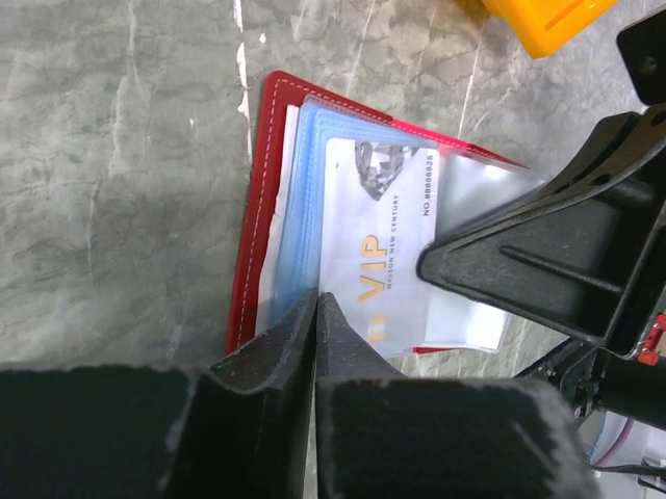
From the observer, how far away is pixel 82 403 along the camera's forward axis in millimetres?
32

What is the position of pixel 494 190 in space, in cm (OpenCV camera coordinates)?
(7.7, -2.9, 19.0)

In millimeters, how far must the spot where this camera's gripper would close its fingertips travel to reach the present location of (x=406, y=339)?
52

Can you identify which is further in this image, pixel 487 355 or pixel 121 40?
pixel 487 355

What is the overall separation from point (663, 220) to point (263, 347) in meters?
0.158

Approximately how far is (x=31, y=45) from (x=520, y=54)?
0.248m

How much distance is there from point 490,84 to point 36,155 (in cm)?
21.7

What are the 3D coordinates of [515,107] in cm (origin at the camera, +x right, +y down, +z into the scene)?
(11.2, -8.9, 24.7)

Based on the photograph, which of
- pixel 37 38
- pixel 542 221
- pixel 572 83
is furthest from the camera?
pixel 572 83

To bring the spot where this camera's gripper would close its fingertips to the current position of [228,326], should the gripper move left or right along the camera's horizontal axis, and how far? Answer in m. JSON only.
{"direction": "left", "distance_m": 0.030}

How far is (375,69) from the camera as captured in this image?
170 mm

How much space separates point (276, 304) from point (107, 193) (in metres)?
0.064

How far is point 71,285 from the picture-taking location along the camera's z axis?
0.108 meters

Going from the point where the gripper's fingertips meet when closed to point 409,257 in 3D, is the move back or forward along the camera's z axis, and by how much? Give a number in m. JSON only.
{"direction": "forward", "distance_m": 0.022}

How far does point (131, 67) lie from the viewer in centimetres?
11.1

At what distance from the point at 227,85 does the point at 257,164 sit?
26 millimetres

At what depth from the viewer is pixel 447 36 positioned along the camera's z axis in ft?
0.649

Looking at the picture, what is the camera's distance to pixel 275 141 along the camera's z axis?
14.1 centimetres

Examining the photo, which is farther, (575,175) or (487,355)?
(487,355)

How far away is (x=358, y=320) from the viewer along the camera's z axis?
0.163 metres

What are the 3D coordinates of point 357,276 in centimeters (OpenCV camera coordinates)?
(1.0, 0.9, 16.0)

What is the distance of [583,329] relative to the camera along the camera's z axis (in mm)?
165

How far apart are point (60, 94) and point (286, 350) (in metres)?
0.086

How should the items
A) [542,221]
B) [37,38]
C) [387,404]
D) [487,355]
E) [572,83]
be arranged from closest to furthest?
[387,404], [37,38], [542,221], [487,355], [572,83]

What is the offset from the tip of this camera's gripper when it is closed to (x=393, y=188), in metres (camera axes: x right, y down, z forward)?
(0.031, -0.043, 0.013)

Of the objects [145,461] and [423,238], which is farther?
[423,238]

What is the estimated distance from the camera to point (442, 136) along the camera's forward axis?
0.668 ft
